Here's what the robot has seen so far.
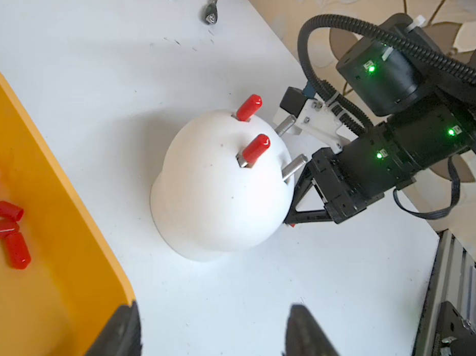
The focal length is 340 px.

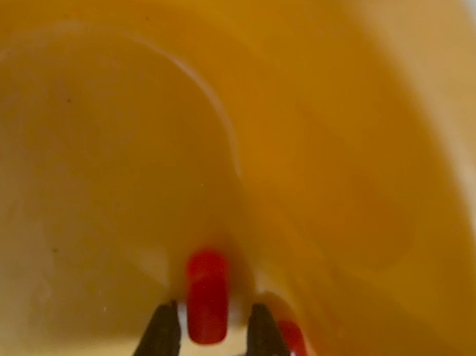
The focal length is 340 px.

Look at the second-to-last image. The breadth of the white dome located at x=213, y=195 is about 5.2 inches.
